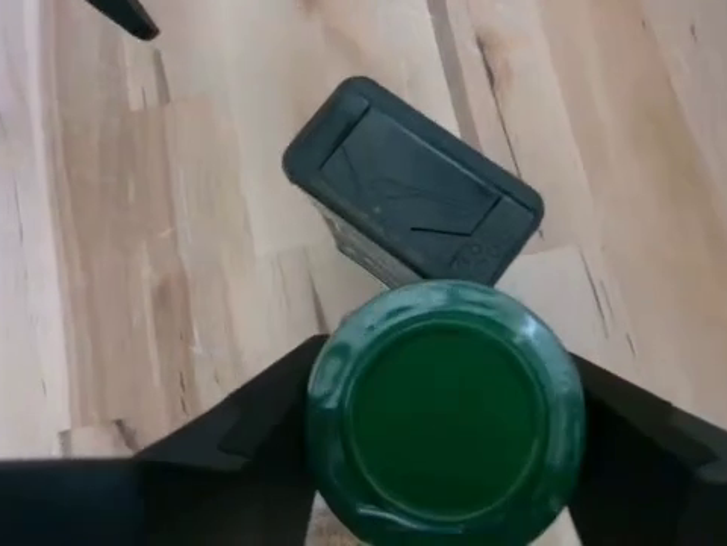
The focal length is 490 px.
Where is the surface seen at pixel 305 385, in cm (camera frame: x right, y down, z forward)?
(-0.9, 1.8, 8.0)

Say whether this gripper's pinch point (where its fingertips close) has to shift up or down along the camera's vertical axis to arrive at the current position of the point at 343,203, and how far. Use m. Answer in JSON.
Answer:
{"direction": "up", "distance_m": 0.035}

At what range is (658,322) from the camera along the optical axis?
17.6 cm

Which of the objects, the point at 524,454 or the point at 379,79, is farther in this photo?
the point at 379,79

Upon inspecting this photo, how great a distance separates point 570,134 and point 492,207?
0.11 meters

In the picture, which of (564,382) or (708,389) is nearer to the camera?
(564,382)

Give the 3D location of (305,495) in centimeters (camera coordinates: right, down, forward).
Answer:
(-1.0, 3.7, 8.2)

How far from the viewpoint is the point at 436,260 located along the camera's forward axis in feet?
0.35

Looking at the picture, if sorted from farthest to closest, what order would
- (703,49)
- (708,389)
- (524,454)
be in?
(703,49) > (708,389) > (524,454)

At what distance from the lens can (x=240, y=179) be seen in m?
0.20

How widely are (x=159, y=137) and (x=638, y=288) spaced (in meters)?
0.20

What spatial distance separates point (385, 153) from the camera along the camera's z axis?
0.370 feet

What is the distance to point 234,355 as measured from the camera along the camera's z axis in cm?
19.2

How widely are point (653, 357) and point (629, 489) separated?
127 mm

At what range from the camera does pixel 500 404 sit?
0.07 meters

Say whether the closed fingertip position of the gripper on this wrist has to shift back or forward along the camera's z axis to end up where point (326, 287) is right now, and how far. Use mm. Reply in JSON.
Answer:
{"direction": "forward", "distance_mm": 85}

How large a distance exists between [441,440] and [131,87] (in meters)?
0.21

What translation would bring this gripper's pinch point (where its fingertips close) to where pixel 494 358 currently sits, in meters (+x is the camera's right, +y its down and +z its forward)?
(0.004, -0.006, -0.033)

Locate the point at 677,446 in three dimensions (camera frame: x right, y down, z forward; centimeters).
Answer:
(4.0, 2.2, 6.0)

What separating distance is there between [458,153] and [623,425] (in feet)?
0.22

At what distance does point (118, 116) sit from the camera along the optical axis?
21.7cm

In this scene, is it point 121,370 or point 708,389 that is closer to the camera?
point 708,389

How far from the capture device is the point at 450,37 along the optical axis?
20.6 cm

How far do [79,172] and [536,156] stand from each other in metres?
0.19

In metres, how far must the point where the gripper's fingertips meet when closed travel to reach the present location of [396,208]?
0.04

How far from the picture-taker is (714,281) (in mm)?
177

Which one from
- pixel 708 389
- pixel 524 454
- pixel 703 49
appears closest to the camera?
pixel 524 454
